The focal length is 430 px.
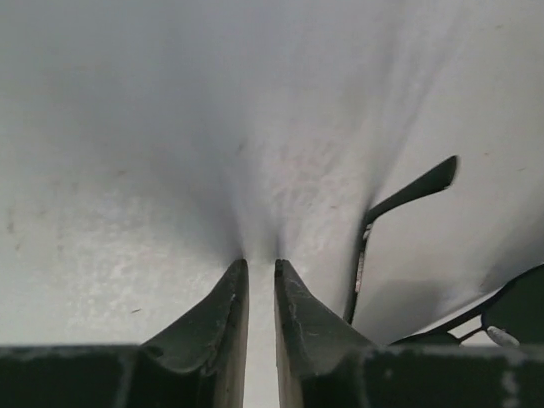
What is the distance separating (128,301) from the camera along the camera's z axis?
0.149 metres

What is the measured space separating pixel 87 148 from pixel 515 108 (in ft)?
0.403

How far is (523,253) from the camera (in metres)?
0.189

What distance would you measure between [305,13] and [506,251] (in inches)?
5.60

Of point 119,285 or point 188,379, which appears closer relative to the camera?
point 188,379

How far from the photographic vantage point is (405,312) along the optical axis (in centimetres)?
20.0

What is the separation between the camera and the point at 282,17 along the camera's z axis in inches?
3.80

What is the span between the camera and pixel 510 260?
190 millimetres

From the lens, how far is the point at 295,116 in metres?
0.114

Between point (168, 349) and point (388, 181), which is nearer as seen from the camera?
point (168, 349)

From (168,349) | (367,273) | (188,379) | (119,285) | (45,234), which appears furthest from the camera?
(367,273)

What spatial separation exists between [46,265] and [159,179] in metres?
0.047

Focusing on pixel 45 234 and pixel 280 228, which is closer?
pixel 45 234

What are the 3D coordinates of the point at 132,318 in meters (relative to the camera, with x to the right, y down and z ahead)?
(-0.051, 0.042, 0.156)

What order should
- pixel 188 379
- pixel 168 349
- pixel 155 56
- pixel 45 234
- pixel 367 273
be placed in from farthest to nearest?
pixel 367 273 → pixel 45 234 → pixel 155 56 → pixel 168 349 → pixel 188 379

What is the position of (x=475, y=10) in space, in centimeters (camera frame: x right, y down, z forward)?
(5.0, -4.7, 10.6)

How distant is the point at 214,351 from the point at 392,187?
0.298ft

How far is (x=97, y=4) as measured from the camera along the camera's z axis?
0.282ft

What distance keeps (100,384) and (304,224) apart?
0.115 meters

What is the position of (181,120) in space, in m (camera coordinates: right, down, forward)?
(-0.023, -0.021, 0.107)

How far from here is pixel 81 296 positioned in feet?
0.464

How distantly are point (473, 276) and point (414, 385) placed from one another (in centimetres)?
18.1

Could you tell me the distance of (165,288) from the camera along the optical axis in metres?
0.148
